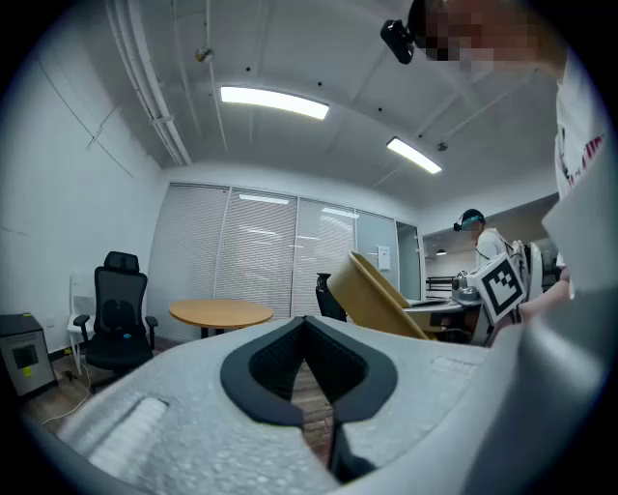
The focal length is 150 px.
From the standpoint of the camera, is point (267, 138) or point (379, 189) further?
point (379, 189)

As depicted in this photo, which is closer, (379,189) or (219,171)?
(219,171)

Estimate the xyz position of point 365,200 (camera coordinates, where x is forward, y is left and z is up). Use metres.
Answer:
(2.795, -1.155, 0.930)

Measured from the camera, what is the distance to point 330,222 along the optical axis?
244.7 cm

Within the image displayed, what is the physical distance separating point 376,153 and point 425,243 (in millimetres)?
3118

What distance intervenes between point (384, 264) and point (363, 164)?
2231mm

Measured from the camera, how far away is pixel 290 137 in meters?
2.380

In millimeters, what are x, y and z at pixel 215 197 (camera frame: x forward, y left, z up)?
(1941, 1416, 737)

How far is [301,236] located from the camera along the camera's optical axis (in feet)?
7.373

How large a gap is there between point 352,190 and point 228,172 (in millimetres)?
2289

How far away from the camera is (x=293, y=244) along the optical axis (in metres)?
2.190

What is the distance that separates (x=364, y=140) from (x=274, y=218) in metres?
2.266

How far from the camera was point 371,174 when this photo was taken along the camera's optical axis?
2969mm

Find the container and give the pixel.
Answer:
[381, 295]

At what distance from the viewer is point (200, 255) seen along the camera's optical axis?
1.748 metres

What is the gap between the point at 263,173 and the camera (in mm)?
2224

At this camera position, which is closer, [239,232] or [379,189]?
[239,232]

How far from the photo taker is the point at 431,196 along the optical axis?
10.112 ft
